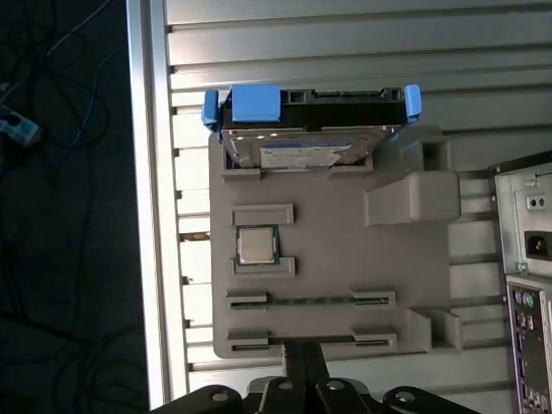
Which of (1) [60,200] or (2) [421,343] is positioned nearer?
(2) [421,343]

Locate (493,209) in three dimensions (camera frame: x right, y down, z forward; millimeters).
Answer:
(206, 2, 375)

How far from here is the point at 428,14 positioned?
15.08 inches

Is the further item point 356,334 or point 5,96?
point 5,96

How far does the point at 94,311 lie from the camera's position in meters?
1.176

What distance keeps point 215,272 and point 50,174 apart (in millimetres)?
1050

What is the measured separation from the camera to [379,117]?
0.715 feet

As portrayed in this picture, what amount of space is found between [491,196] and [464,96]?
0.325ft

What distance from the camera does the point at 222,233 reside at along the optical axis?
0.362 metres

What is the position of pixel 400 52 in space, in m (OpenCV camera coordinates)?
(0.120, -0.149, 0.381)

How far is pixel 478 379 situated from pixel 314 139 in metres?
0.293

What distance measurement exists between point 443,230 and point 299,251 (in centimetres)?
13.7

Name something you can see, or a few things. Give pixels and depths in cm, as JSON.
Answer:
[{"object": "table", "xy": [355, 20], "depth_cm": 38.1}]

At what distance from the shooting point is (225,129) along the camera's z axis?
217mm

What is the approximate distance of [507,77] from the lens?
1.251 ft

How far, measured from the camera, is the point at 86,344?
117.2 cm

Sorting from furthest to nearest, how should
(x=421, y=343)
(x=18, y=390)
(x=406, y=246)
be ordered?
1. (x=18, y=390)
2. (x=406, y=246)
3. (x=421, y=343)

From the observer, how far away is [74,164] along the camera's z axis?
1.195 meters
